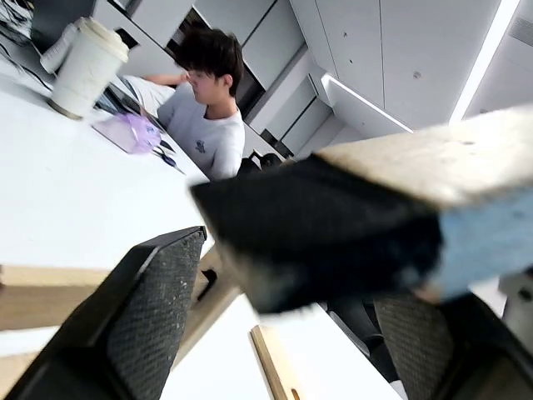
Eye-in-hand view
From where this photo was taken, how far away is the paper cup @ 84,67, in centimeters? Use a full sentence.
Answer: Measured from the camera, the paper cup @ 84,67 is 46.5 centimeters away.
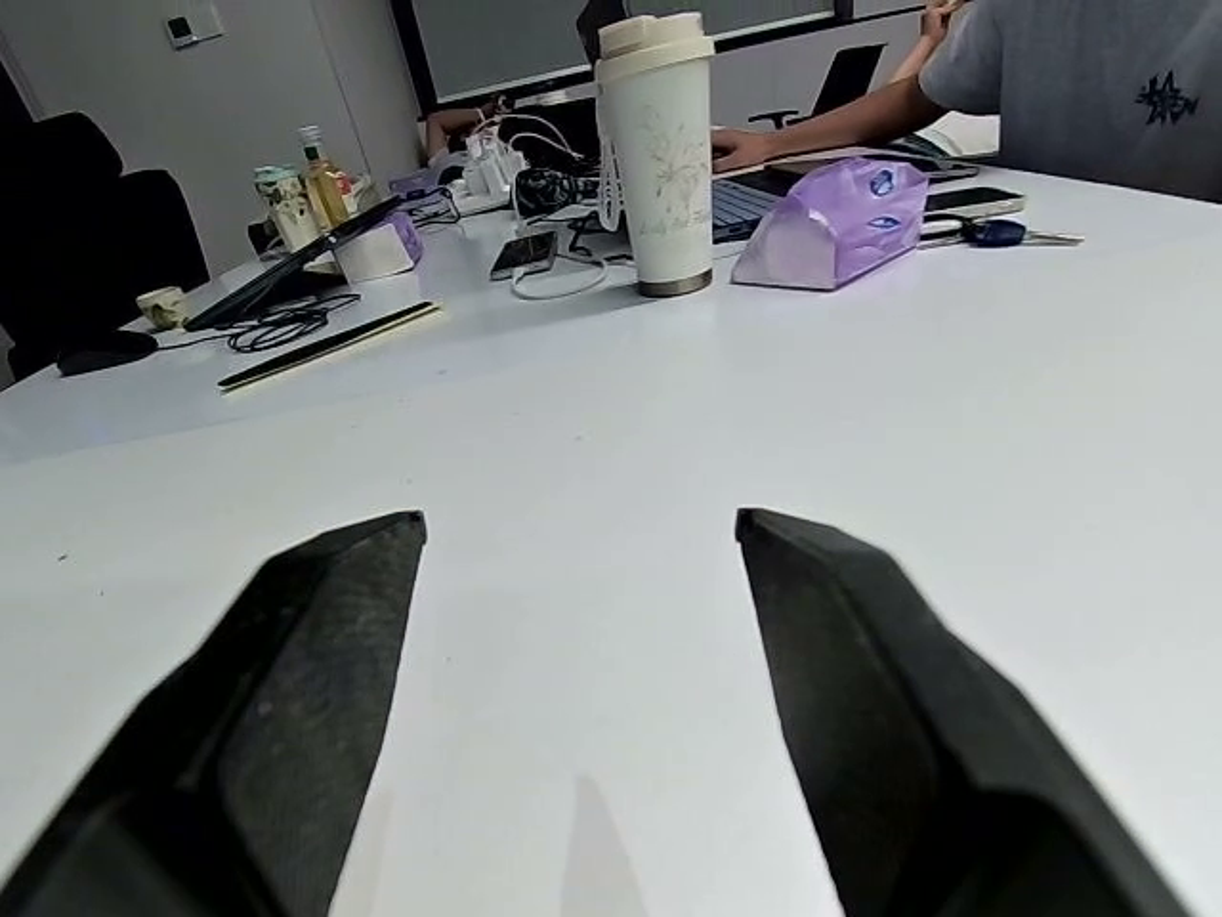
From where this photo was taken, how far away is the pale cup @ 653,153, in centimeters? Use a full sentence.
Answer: Measured from the camera, the pale cup @ 653,153 is 41.0 centimeters away.
